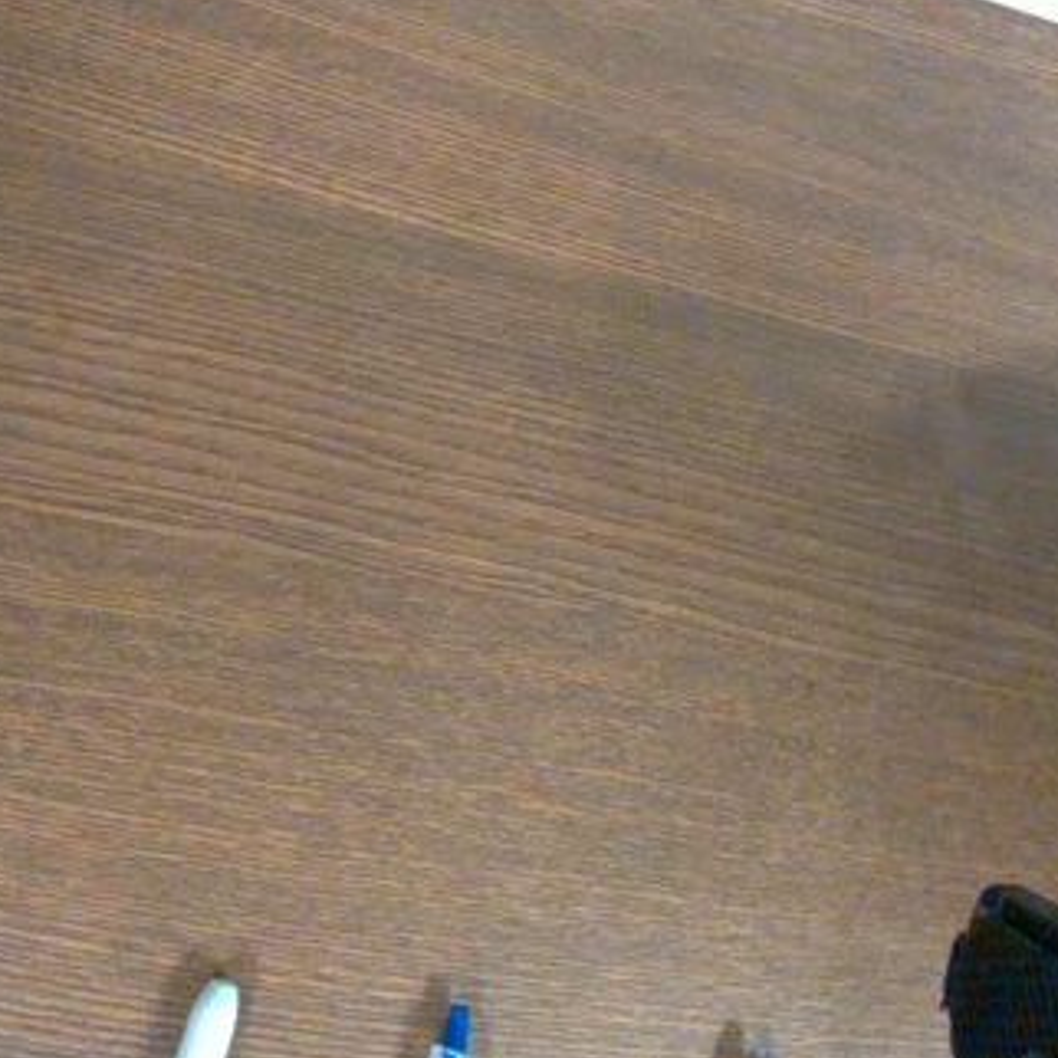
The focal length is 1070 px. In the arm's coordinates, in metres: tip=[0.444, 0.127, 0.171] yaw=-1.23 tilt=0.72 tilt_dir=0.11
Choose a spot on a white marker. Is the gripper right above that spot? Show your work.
White marker: pixel (211, 1023)
Where the gripper would land: (306, 873)
Error right in the image: about -0.021 m
Error up in the image: about -0.034 m
Image right, in the arm's axes = (cos(yaw), sin(yaw)) = (cos(-1.23), sin(-1.23)) = (0.334, -0.942)
Image up, in the arm's axes = (-sin(yaw), cos(yaw)) = (0.942, 0.334)
Move = error right * image right + error up * image up = -0.021 * (0.334, -0.942) + (-0.034) * (0.942, 0.334) = (-0.039, 0.008) m
Goal = tip + move = (0.444, 0.127) + (-0.039, 0.008) = (0.405, 0.135) m
Length of the move = sqrt((-0.039)^2 + 0.008^2) = 0.040 m
Lined up (within 0.02 m)? 0.040 >= 0.02, so no
